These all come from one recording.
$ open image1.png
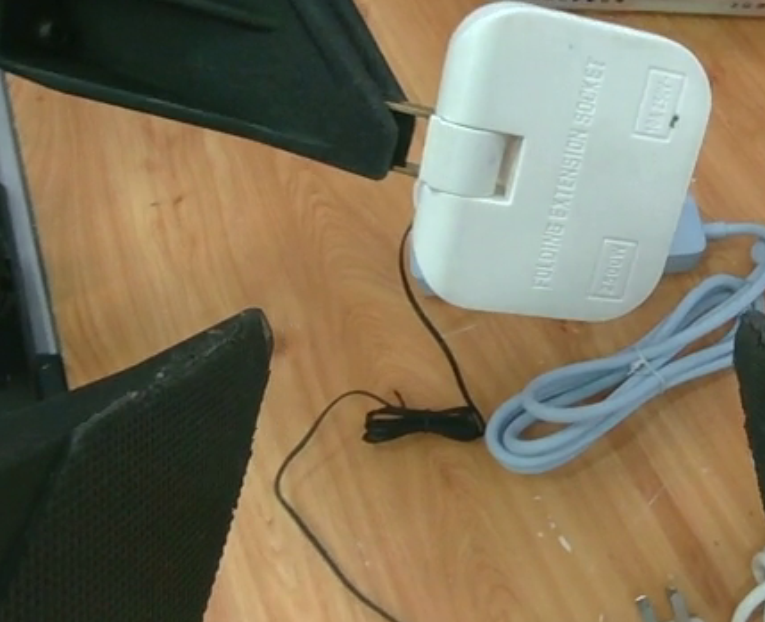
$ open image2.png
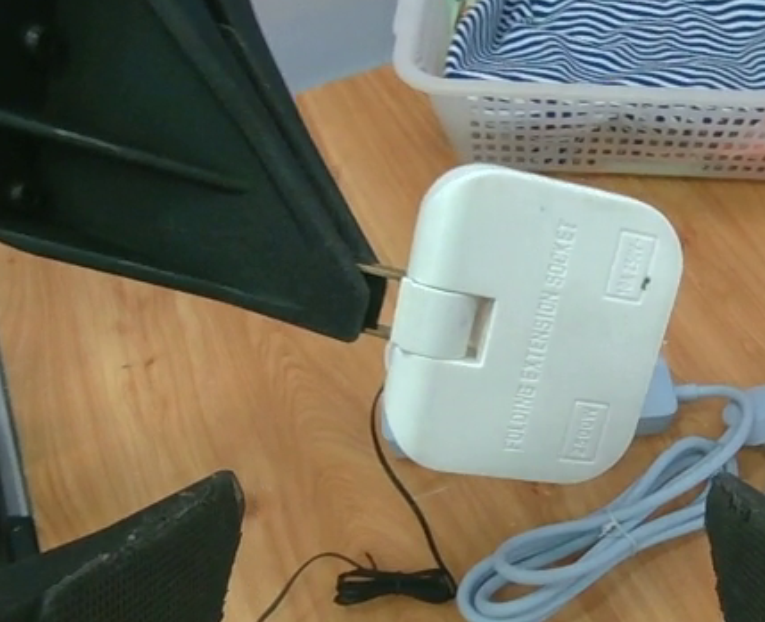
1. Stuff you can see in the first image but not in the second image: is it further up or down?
Down
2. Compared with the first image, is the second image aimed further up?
Yes
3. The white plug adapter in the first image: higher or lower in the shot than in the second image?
Higher
